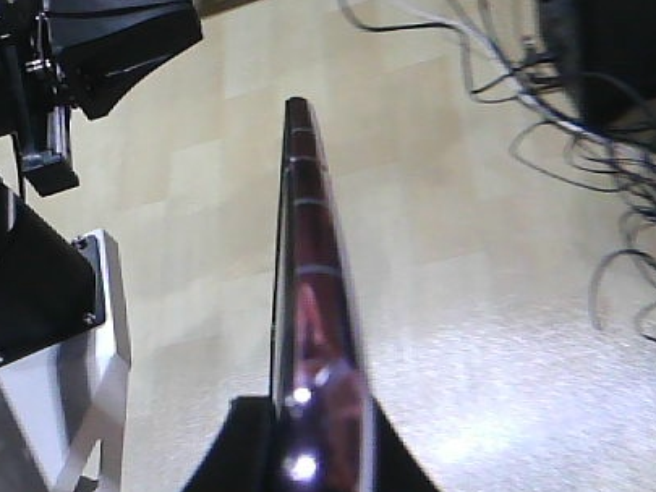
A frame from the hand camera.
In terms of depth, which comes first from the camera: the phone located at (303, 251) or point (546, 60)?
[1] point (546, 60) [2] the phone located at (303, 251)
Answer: [2] the phone located at (303, 251)
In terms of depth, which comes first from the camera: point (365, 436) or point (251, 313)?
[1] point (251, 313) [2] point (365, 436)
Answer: [2] point (365, 436)
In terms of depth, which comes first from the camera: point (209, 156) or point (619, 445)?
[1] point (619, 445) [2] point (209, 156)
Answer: [1] point (619, 445)
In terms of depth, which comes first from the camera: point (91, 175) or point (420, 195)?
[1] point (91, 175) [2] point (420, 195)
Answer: [2] point (420, 195)
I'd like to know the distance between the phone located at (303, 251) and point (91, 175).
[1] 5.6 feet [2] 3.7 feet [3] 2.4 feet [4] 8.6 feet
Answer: [1] 5.6 feet
